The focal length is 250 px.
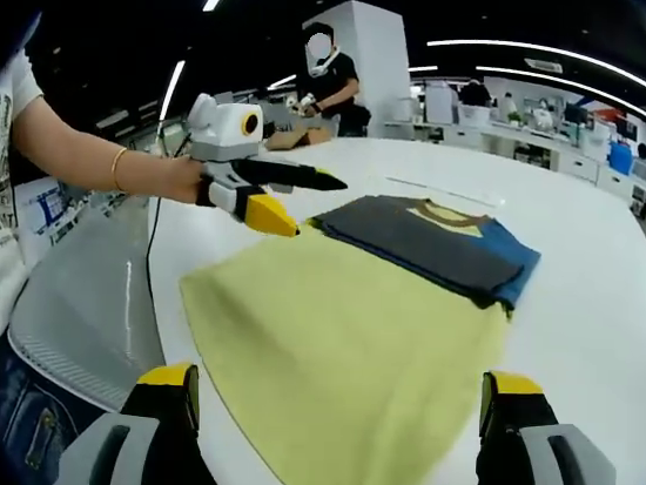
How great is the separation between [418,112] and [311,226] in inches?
100.96

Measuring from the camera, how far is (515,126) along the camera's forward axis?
10.972 feet

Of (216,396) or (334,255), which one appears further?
(334,255)

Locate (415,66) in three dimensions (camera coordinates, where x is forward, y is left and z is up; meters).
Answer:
(4.408, -2.037, 4.118)

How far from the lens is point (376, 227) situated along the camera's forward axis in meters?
0.373

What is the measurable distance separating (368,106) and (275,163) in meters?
2.755

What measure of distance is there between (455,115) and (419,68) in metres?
3.867

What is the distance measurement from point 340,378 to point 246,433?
8.9 centimetres

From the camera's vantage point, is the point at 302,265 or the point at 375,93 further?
the point at 375,93

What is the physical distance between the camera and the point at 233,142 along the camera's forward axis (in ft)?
0.769

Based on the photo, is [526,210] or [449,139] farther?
[449,139]

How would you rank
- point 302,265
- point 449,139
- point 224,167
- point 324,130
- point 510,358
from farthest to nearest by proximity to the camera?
point 449,139, point 324,130, point 302,265, point 224,167, point 510,358

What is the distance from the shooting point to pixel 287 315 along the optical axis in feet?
0.815

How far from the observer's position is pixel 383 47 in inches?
92.22

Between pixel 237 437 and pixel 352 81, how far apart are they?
69.99 inches

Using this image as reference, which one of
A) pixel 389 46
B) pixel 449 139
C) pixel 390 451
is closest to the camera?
pixel 390 451

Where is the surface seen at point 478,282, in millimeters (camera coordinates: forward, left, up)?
(233, -170, -42)

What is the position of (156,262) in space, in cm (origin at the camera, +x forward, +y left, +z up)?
(39.9, 31.8, -3.3)

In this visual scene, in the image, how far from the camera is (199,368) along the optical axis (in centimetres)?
19.9

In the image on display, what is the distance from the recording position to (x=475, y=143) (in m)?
1.883

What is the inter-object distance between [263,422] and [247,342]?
87 millimetres

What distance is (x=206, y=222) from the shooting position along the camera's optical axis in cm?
52.3

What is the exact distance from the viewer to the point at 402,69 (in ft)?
8.605
